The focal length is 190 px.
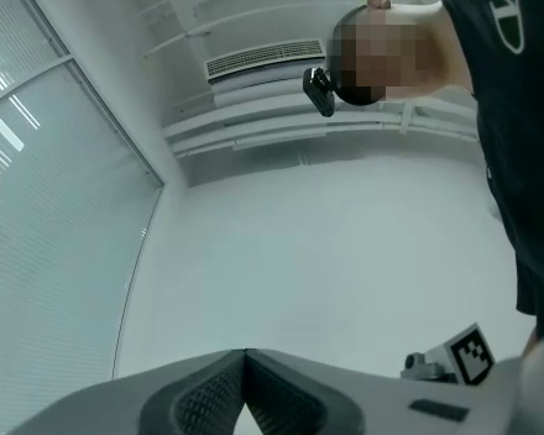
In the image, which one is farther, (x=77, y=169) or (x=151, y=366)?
(x=151, y=366)

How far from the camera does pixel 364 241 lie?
1.20 meters

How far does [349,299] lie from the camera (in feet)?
3.20

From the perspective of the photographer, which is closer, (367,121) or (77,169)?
(77,169)

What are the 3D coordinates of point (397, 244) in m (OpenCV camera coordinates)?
(0.849, 0.148, 1.168)

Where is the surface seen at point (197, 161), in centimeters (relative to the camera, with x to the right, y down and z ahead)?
(-84.8, -68.3, 207.1)

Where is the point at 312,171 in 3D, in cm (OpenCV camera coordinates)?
(36.0, -41.7, 169.9)

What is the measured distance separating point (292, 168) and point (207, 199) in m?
0.82

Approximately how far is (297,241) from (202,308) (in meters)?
0.76

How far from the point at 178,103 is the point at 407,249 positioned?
2.43 metres

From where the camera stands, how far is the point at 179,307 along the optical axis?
102.1 centimetres

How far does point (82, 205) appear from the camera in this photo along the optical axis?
65.9 cm

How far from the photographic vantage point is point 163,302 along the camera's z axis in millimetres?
1049

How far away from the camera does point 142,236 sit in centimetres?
107.2

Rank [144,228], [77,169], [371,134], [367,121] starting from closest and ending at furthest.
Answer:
1. [77,169]
2. [144,228]
3. [367,121]
4. [371,134]

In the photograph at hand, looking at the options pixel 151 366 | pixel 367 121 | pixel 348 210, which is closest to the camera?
pixel 151 366

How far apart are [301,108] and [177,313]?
1837mm

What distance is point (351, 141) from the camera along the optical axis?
76.97 inches

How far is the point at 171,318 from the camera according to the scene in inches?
38.34

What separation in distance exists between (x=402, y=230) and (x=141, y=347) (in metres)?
1.89

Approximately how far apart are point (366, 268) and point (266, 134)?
1.30 m

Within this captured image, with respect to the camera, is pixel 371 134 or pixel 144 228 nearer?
pixel 144 228

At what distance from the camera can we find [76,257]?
22.31 inches
